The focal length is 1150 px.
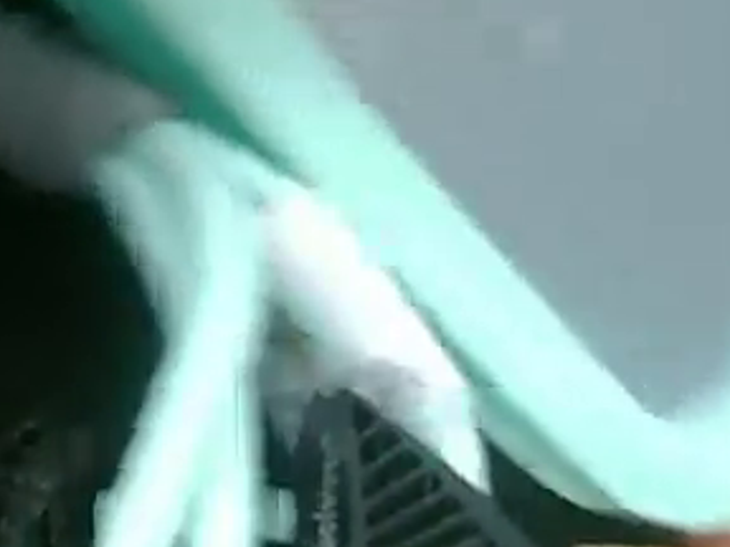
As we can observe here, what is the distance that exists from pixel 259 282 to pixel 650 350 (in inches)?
2.39

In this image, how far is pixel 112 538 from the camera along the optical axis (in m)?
0.11

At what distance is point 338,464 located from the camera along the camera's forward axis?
0.12m

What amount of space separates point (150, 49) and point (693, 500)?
0.291 ft

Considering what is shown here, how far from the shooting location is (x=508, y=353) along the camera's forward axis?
143mm

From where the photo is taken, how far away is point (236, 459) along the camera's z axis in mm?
118

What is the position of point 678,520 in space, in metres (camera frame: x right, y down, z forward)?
(0.039, 0.031, 0.154)

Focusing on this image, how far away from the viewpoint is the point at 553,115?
16.1cm

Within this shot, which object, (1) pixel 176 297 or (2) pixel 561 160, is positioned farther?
(2) pixel 561 160

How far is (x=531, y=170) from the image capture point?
0.521 ft

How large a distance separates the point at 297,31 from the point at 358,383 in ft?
0.13

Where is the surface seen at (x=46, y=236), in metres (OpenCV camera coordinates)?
(-0.040, -0.005, 0.140)

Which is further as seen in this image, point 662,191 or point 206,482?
point 662,191

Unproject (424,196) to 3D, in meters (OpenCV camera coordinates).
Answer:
(0.007, -0.009, 0.136)

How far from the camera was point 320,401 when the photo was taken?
0.14 metres

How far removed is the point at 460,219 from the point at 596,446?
3.4 centimetres

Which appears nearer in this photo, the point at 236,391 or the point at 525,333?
the point at 236,391

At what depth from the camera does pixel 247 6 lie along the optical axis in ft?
0.41

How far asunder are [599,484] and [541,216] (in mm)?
36

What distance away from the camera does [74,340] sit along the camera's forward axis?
0.14 meters
